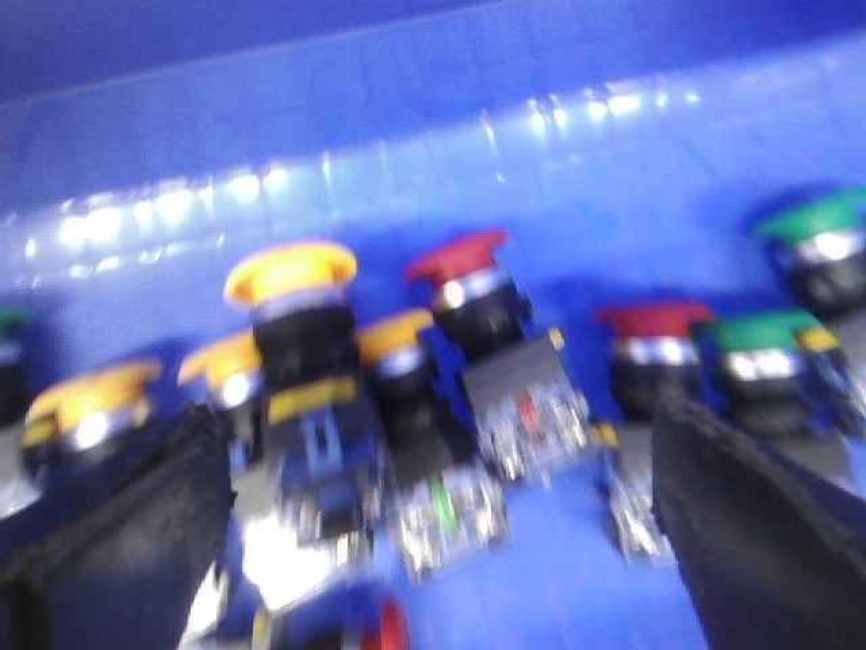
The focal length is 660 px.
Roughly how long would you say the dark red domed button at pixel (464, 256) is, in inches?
1.4 in
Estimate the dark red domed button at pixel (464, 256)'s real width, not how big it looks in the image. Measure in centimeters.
1.2 cm
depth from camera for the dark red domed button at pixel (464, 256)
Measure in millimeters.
212 mm
